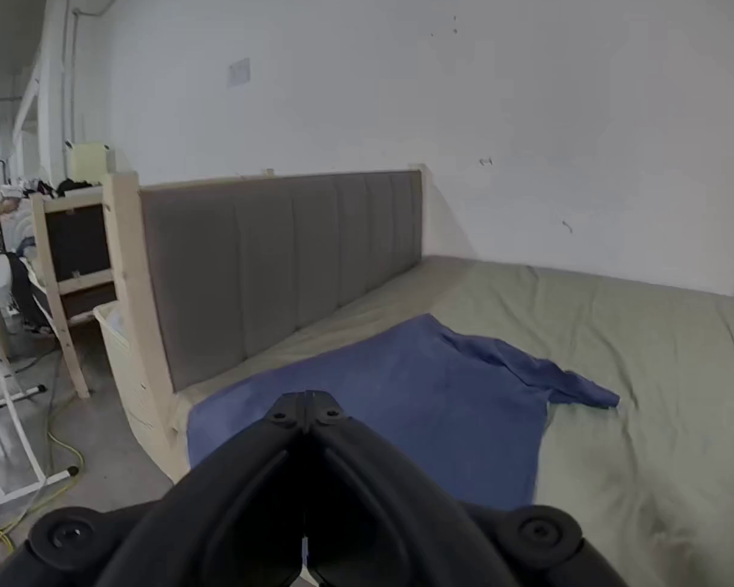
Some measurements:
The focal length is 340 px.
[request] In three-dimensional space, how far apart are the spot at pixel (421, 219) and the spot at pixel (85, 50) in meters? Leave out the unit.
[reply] 4.44
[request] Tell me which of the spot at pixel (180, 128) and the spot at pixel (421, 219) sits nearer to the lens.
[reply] spot at pixel (421, 219)
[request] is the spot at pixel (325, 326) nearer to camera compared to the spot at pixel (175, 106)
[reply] yep
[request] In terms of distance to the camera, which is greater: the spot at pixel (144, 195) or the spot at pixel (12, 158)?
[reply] spot at pixel (12, 158)
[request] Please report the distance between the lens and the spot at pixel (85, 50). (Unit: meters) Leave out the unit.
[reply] 2.36
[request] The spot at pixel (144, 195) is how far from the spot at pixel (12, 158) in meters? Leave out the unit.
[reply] 6.94
